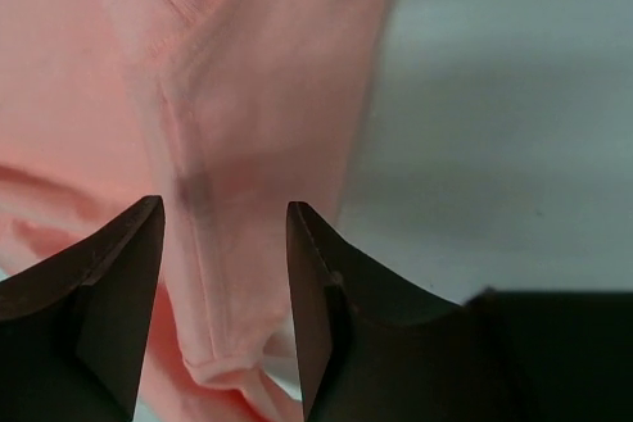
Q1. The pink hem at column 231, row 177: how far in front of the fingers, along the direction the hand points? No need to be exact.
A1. roughly 2cm

